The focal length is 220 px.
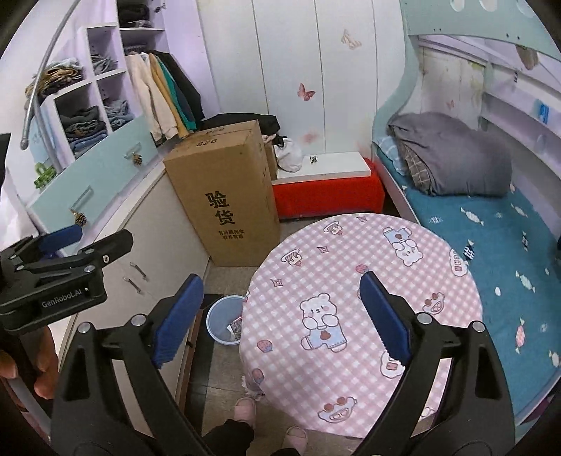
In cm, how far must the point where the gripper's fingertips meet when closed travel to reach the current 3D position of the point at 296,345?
31.1

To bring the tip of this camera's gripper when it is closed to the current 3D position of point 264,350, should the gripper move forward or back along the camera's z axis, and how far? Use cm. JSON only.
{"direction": "forward", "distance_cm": 22.7}

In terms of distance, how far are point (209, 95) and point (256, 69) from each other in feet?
1.187

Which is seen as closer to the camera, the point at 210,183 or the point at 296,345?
the point at 296,345

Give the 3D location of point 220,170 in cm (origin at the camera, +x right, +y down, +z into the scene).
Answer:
(-27.3, -20.1, 92.0)

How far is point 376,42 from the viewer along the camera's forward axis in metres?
0.993

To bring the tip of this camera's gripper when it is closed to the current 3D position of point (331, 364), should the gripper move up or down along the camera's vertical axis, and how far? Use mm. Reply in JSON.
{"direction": "down", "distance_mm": 232}

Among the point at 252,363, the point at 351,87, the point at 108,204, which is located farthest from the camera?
the point at 351,87

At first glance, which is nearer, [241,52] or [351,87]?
[241,52]

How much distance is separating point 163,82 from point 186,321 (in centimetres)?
123.4

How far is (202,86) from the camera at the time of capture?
1.207 meters

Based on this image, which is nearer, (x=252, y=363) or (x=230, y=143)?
(x=252, y=363)

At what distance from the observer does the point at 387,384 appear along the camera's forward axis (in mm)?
260

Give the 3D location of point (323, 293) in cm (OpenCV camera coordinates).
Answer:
(8.8, 16.5, 43.8)

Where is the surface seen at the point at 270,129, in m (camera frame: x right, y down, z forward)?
(-0.076, -0.552, 1.301)

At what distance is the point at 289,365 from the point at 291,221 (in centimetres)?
133.1

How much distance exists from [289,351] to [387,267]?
289 millimetres

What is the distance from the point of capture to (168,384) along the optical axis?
0.690 m

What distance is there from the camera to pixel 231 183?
968mm

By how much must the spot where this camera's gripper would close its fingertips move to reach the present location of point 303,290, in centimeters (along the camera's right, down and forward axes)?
(4.5, 12.7, 32.1)

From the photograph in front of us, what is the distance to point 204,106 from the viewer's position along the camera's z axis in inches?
50.98

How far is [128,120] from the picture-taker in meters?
0.796

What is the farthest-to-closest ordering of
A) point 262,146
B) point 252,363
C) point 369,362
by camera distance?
point 262,146, point 252,363, point 369,362

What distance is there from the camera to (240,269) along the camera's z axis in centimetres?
137.9

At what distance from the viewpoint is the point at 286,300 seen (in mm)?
437

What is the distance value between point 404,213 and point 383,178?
0.387m

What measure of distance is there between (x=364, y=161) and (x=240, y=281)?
1.171 meters
